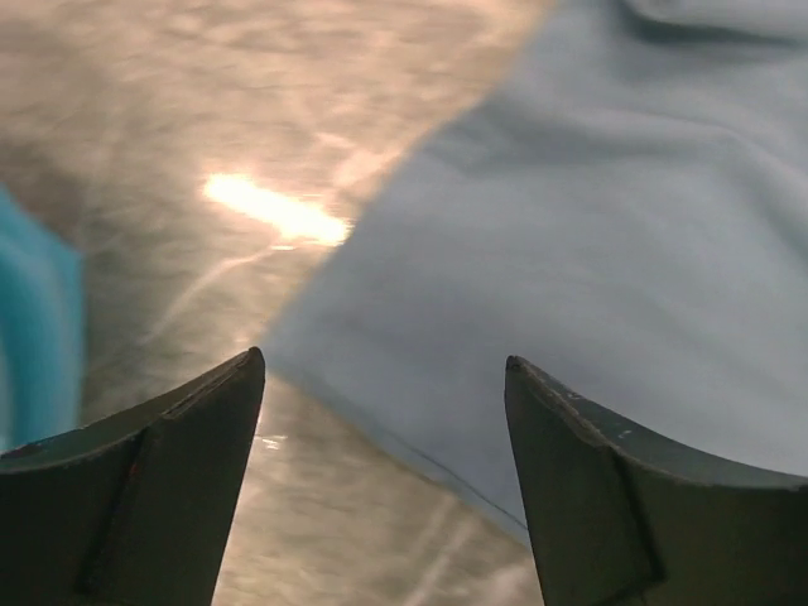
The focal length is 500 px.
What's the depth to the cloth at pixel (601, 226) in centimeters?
19.5cm
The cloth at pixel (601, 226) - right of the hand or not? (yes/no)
yes
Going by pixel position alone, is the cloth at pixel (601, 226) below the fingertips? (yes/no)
no
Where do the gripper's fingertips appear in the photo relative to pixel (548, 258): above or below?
below
